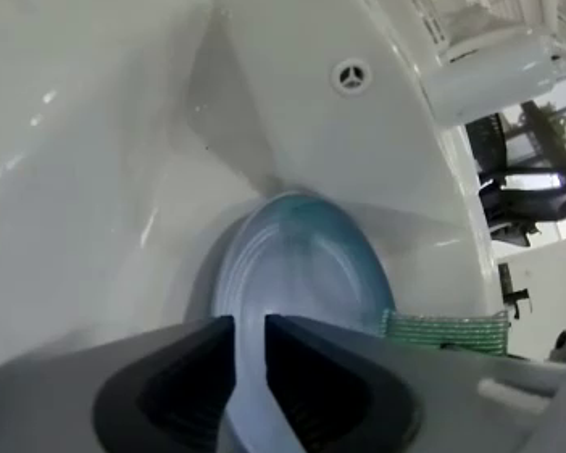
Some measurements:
Between the point at (444, 339) and the plate at (297, 292), the distance is 14 centimetres.
The straight-line distance between the point at (133, 202) and the point at (99, 271) is 4 centimetres.
Along the camera's viewing axis, the point at (321, 278) is 26 centimetres out.
Of the point at (247, 345) and the plate at (297, 292), the shallower in depth is the point at (247, 345).
The estimated depth of the point at (434, 166) from the camera is 21 centimetres.
Along the camera's viewing axis, the point at (444, 339) is 20 centimetres out.
The point at (197, 50) lies at a distance from the point at (247, 345) of about 20 centimetres.
The camera is separated from the point at (197, 50) by 11 centimetres.
